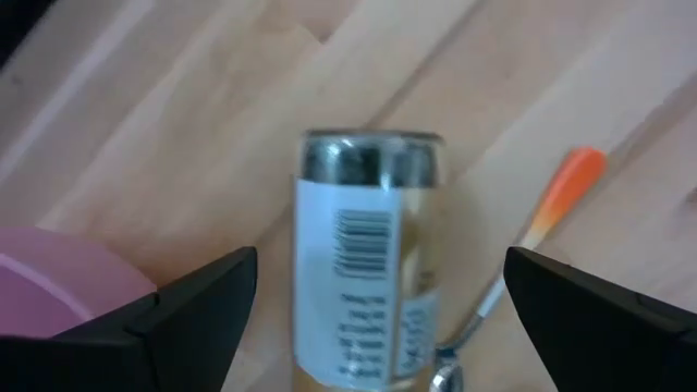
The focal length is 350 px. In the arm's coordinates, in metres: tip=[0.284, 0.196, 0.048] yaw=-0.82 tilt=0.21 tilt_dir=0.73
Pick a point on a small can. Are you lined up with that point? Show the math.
Small can: pixel (369, 270)
Spot straight below the gripper: (383, 259)
Offset right in the image ~ -0.003 m
Offset up in the image ~ -0.004 m
Image right, in the arm's axes = (cos(yaw), sin(yaw)) = (cos(-0.82), sin(-0.82)) = (0.682, -0.731)
Image up, in the arm's axes = (-sin(yaw), cos(yaw)) = (0.731, 0.682)
Move = offset right * image right + offset up * image up = -0.003 * (0.682, -0.731) + (-0.004) * (0.731, 0.682) = (-0.005, -0.001) m
New position = tip + move = (0.284, 0.196) + (-0.005, -0.001) = (0.279, 0.195) m
Distance to move = sqrt((-0.005)**2 + (-0.001)**2) = 0.005 m
Lined up (within 0.02 m)? 0.005 < 0.02, so yes
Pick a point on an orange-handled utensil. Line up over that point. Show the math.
Orange-handled utensil: pixel (550, 216)
Spot straight below the gripper: (383, 259)
Offset right in the image ~ 0.085 m
Offset up in the image ~ 0.003 m
Image right, in the arm's axes = (cos(yaw), sin(yaw)) = (cos(-0.82), sin(-0.82)) = (0.682, -0.731)
Image up, in the arm's axes = (-sin(yaw), cos(yaw)) = (0.731, 0.682)
Move = offset right * image right + offset up * image up = 0.085 * (0.682, -0.731) + 0.003 * (0.731, 0.682) = (0.060, -0.060) m
New position = tip + move = (0.284, 0.196) + (0.060, -0.060) = (0.344, 0.136) m
Distance to move = sqrt(0.060**2 + (-0.060)**2) = 0.085 m
Already lined up (within 0.02 m)? 0.085 >= 0.02, so no
